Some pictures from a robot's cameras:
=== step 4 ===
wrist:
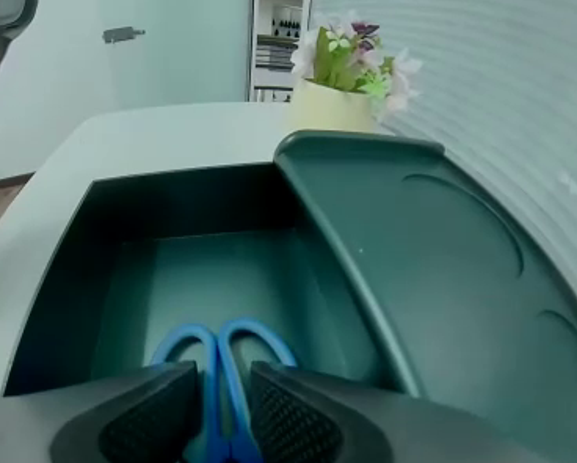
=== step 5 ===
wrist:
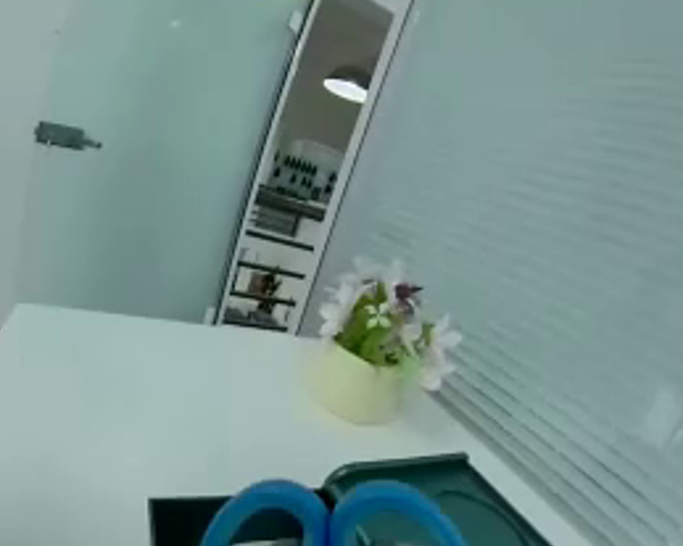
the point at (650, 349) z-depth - 39.1 cm
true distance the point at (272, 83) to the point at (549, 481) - 183.3 cm
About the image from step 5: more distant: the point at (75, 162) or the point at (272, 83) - the point at (272, 83)
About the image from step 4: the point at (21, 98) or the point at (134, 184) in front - the point at (134, 184)
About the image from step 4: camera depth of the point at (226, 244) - 17.5 cm
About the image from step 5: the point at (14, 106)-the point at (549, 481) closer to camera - the point at (549, 481)
